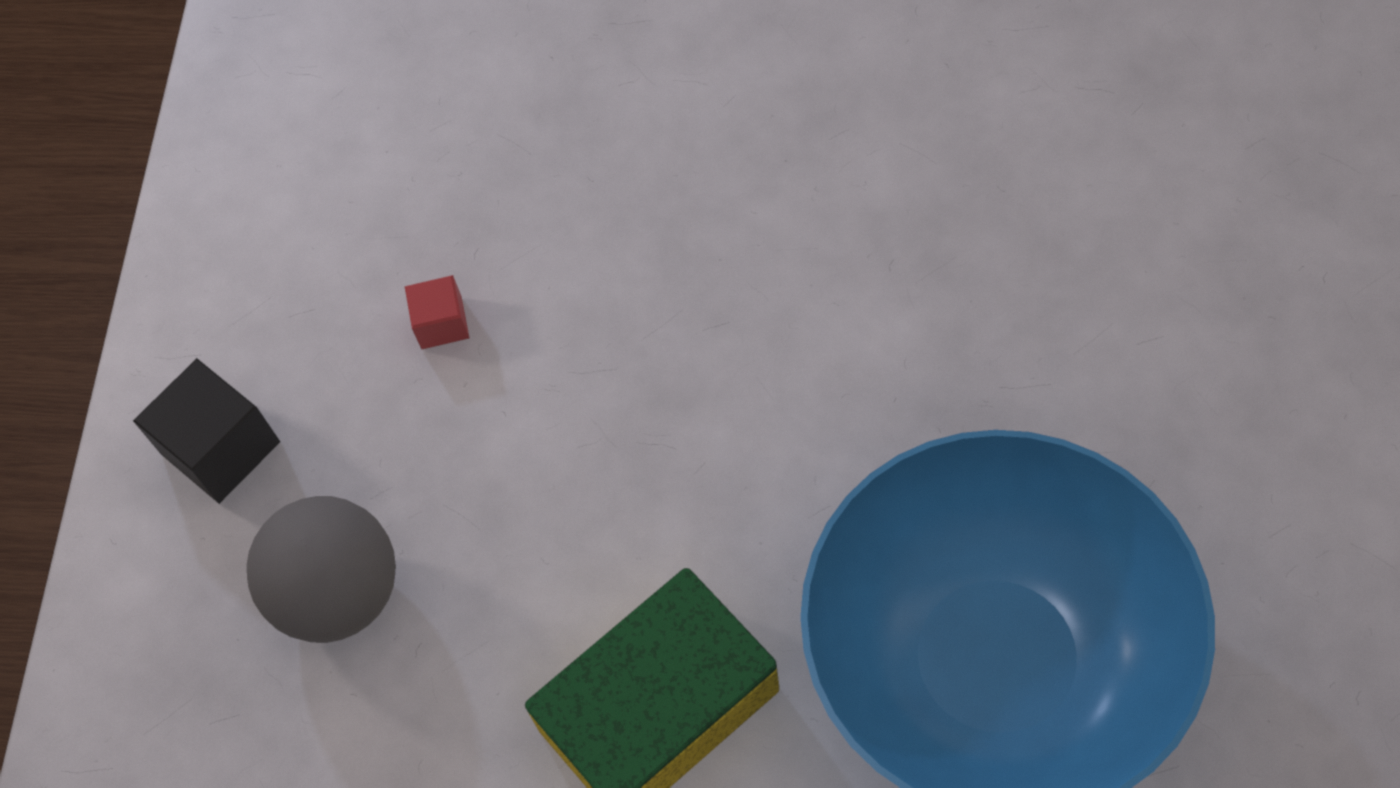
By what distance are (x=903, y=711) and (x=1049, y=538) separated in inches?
4.12

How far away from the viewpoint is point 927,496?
83.5 cm

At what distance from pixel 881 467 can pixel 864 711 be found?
0.107 meters

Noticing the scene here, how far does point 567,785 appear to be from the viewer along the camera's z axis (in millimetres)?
822

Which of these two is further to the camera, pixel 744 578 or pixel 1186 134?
pixel 1186 134

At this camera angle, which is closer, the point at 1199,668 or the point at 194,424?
the point at 1199,668

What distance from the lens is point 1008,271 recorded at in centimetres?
91.8

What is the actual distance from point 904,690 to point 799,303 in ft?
0.676

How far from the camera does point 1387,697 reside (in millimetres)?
811

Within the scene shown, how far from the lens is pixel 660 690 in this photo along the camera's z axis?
0.796 meters

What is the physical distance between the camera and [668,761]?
2.571ft

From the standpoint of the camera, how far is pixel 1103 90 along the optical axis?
3.148ft

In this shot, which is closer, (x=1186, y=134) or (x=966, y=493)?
(x=966, y=493)

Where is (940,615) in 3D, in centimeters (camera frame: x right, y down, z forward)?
(10.9, 10.1, 83.9)

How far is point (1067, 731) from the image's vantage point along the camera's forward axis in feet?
2.656

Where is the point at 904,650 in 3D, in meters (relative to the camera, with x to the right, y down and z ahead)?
(0.092, 0.116, 0.832)

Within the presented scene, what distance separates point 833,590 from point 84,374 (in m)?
1.195

